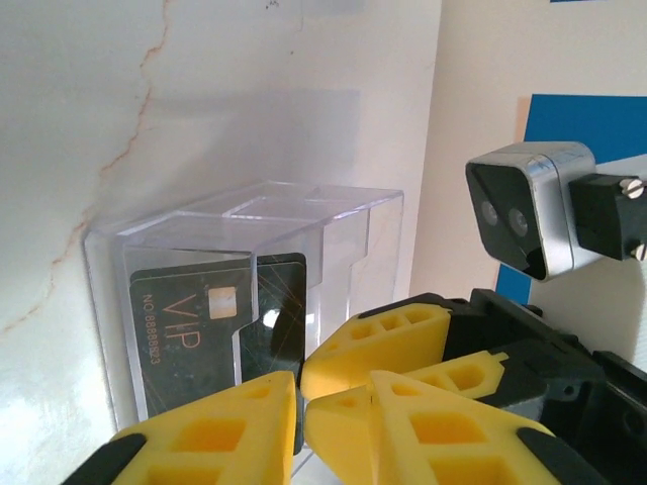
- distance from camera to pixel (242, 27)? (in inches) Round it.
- 6 in.
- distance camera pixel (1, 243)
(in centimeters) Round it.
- About 9 cm.
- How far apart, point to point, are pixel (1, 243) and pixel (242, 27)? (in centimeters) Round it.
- Roughly 12 cm in a straight line.
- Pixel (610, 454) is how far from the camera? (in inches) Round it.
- Depth: 5 in.
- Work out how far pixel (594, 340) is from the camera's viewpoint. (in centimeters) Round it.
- Depth: 14 cm.
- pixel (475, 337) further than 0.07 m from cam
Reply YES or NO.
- YES
